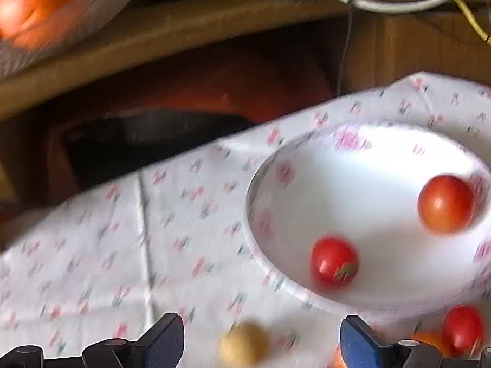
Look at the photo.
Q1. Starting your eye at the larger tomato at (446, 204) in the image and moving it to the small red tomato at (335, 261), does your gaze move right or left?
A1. left

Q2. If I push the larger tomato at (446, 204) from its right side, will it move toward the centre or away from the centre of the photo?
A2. toward the centre

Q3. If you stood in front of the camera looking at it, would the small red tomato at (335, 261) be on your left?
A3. yes

